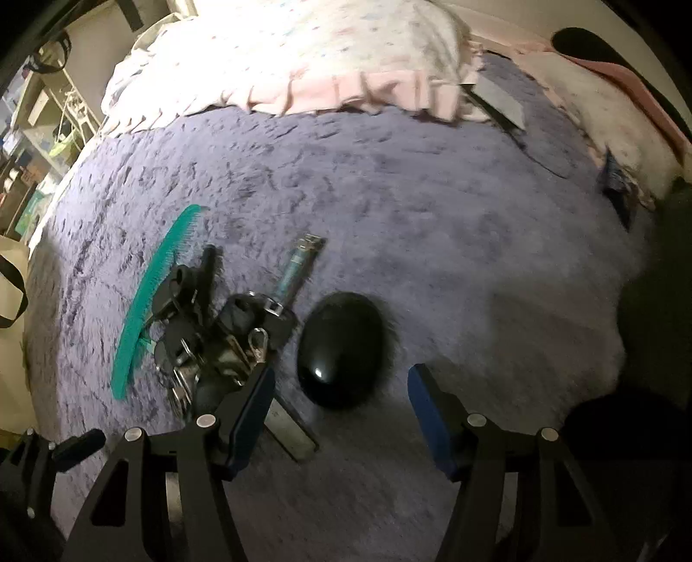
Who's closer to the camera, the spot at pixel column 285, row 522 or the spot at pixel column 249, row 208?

Between the spot at pixel column 285, row 522 and the spot at pixel column 249, row 208, the lens is nearest to the spot at pixel column 285, row 522.

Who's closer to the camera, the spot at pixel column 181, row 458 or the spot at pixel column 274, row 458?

Between the spot at pixel column 181, row 458 and the spot at pixel column 274, row 458, the lens is nearest to the spot at pixel column 181, row 458.

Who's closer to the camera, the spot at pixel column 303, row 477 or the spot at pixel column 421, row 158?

Between the spot at pixel column 303, row 477 and the spot at pixel column 421, row 158, the lens is nearest to the spot at pixel column 303, row 477.

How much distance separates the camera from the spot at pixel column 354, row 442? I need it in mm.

The scene depth at the spot at pixel column 354, row 442 is 119 mm.

